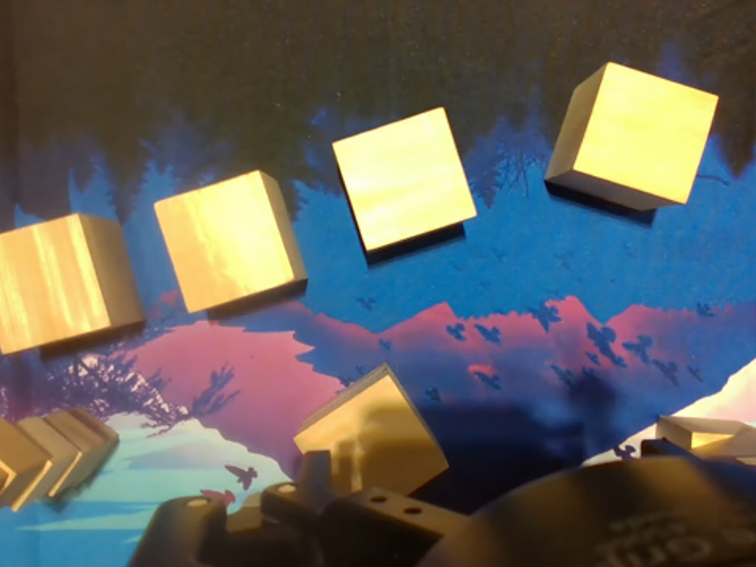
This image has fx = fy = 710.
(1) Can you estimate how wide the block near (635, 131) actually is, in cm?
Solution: 7.5 centimetres
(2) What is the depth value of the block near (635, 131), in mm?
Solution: 363 millimetres
